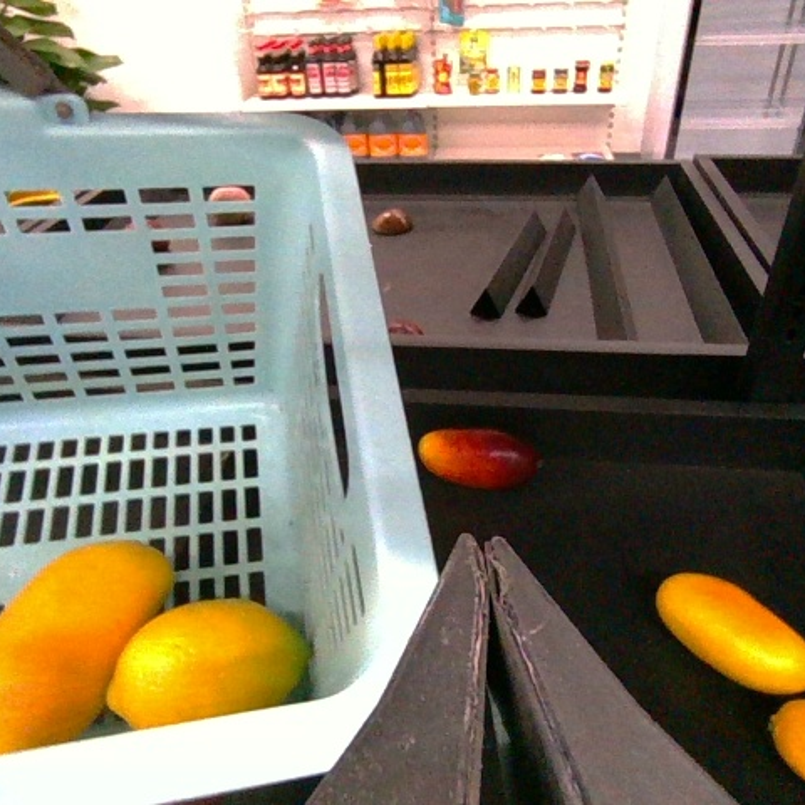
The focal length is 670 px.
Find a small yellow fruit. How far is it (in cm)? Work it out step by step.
Pixel: (208, 658)
Endpoints: (114, 675), (304, 641)
Size in pixels = √((304 − 114)² + (675 − 641)²) = 193 px
Real size ≈ 8.4 cm
Depth = focal length × real size ÷ size in pixels = 670 × 8.4 ÷ 193 = 29.2 cm
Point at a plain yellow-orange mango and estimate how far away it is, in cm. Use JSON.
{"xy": [32, 678], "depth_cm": 28.6}
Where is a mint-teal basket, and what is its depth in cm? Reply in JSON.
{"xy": [108, 351], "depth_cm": 41.1}
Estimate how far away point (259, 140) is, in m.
0.316
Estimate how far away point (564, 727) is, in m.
0.064
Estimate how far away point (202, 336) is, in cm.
40.6
